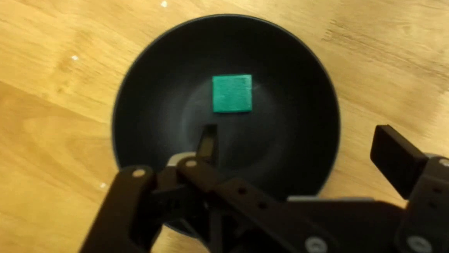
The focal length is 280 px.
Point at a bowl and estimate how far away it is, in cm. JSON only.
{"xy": [295, 86], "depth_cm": 25.3}
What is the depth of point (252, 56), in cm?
25.2
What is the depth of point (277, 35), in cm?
21.4
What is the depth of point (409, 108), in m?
0.27
